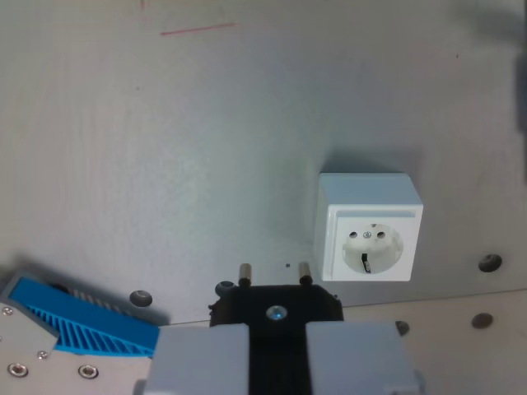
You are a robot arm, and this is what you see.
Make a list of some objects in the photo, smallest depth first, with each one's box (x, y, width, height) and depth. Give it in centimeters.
white power socket: [315, 174, 108, 107]; 33.7 cm
blue ribbed plastic part: [9, 278, 150, 78]; 37.9 cm

